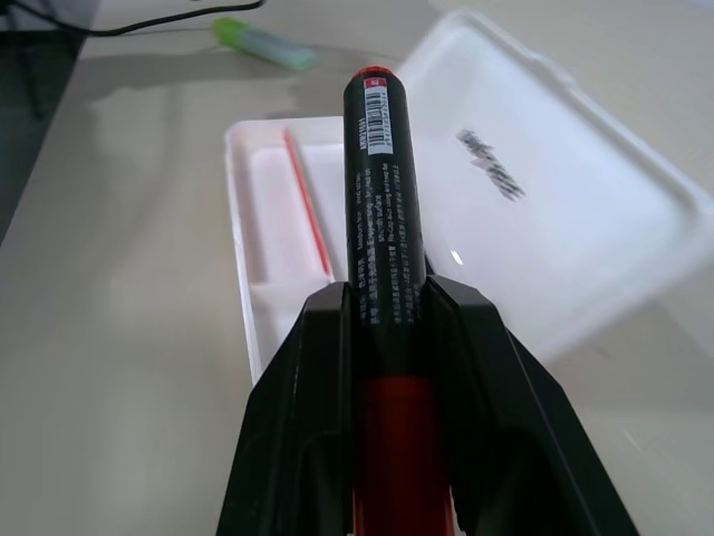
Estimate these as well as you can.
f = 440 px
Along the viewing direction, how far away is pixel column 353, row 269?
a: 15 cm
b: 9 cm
b
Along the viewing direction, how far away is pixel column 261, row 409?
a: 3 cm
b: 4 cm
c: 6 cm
c
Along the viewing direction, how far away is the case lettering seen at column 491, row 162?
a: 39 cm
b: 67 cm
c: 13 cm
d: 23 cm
d
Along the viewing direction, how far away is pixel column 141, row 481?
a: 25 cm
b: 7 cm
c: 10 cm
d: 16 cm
d
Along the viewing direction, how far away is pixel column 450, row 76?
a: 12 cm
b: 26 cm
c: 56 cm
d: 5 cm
b
